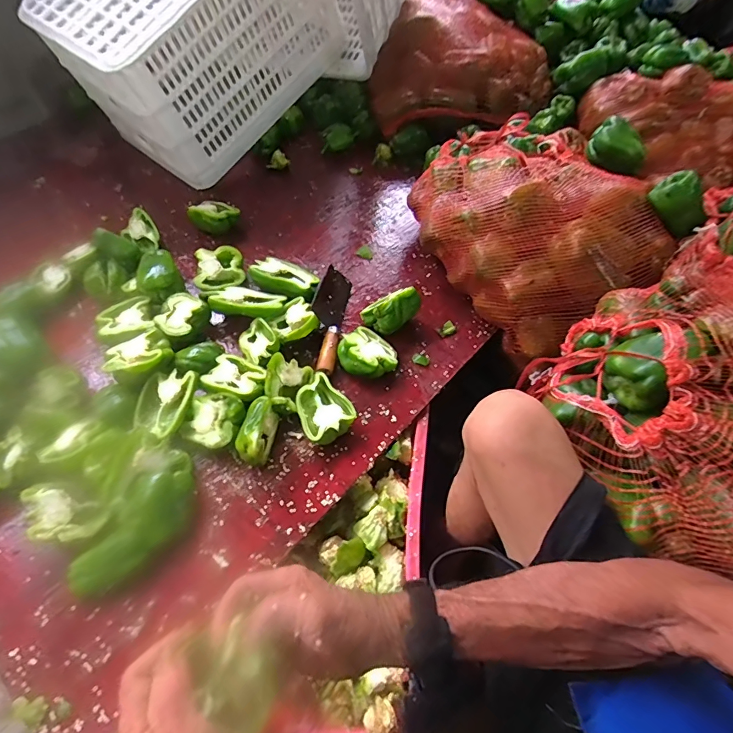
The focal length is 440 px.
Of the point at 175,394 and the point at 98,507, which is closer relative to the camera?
the point at 98,507

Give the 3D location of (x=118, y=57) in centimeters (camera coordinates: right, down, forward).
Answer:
(-40.3, -50.3, 70.8)

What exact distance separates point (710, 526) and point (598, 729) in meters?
0.22

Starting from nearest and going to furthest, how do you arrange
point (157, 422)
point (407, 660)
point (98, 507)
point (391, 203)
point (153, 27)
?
point (407, 660) → point (98, 507) → point (157, 422) → point (153, 27) → point (391, 203)

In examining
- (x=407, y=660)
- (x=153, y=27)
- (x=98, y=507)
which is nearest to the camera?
(x=407, y=660)

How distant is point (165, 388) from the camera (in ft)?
2.08

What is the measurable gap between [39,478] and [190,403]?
20.5 cm

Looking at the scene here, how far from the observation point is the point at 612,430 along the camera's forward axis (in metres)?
0.47

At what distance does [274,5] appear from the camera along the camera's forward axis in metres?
0.82

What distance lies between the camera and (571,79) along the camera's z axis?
985 millimetres

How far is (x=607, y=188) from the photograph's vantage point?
67.0 cm

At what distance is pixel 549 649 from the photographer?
33.4 cm

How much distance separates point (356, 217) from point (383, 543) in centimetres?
64.4

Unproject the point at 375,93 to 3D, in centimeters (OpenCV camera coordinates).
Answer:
(2.0, -62.9, 100.4)

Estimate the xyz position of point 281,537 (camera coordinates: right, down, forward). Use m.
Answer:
(-0.110, 0.221, 0.564)

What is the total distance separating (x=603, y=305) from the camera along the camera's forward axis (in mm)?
610

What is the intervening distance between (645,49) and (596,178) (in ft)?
1.79

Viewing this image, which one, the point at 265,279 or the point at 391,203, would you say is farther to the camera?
the point at 391,203

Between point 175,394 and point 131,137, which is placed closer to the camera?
point 175,394

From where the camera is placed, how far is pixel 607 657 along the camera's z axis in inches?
12.88

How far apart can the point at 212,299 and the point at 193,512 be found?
0.34 meters

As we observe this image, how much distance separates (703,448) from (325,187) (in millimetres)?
838

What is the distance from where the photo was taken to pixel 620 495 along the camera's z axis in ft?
1.45
